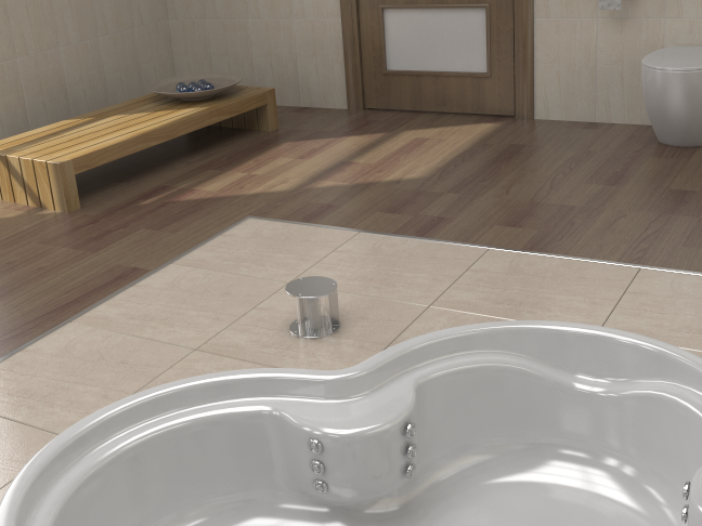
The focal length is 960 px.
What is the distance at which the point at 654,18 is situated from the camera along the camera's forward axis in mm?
4402

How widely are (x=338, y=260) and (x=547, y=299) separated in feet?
2.46

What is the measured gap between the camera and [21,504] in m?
2.08

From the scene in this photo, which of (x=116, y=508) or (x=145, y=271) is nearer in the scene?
(x=116, y=508)

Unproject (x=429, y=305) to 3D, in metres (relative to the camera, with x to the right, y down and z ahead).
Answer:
(0.23, 0.13, 2.91)

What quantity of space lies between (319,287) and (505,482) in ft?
2.46

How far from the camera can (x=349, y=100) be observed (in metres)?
5.31

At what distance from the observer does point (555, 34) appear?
15.2ft

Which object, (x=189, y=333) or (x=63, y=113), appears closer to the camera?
(x=189, y=333)

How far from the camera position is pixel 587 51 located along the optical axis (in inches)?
181

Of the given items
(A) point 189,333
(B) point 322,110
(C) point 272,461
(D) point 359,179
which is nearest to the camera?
(C) point 272,461

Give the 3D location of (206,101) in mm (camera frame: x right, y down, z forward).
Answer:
(-732, -819, 4802)

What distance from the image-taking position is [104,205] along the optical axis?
4046 mm

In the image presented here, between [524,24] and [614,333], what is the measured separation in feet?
8.09

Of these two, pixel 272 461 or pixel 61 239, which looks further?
pixel 61 239

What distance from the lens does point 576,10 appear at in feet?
14.9

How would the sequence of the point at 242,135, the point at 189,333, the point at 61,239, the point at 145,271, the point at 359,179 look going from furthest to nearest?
1. the point at 242,135
2. the point at 359,179
3. the point at 61,239
4. the point at 145,271
5. the point at 189,333

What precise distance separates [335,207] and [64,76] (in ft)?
6.84

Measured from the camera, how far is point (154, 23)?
18.5ft

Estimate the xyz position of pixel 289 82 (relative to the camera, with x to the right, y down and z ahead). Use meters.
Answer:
(-0.35, -1.04, 5.47)

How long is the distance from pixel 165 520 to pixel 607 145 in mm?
2714

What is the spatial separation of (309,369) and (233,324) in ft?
1.38

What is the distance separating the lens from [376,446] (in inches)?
94.7
